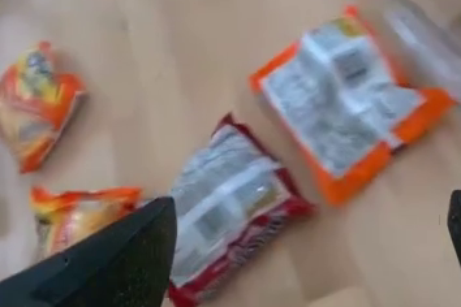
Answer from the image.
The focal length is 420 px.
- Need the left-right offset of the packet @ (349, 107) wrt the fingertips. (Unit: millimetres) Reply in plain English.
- Relative to the jaws, the side-to-side position of the packet @ (349, 107) is 49 millimetres right.
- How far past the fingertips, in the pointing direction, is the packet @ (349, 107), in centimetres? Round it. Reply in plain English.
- Along the tool axis, the packet @ (349, 107) sits beyond the tool tip by 23 centimetres.
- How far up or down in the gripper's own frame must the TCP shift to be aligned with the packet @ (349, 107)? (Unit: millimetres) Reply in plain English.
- The gripper's vertical error to the packet @ (349, 107), expressed in its own frame, is 33 millimetres down.
